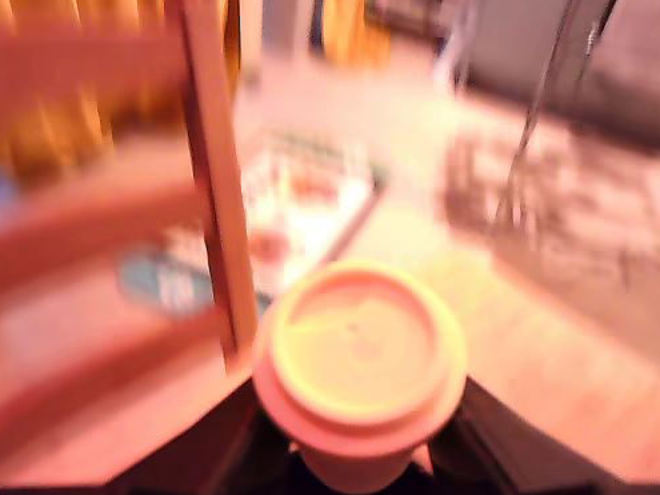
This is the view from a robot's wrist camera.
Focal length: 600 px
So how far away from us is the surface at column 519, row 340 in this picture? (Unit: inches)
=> 15.7in
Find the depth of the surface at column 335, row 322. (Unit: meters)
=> 0.104m
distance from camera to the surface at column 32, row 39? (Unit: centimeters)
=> 37.4cm
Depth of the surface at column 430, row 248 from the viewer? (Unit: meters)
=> 1.656m
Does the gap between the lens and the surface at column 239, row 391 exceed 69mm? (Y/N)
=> Y
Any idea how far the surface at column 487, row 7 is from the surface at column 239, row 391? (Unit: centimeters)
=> 236.4cm
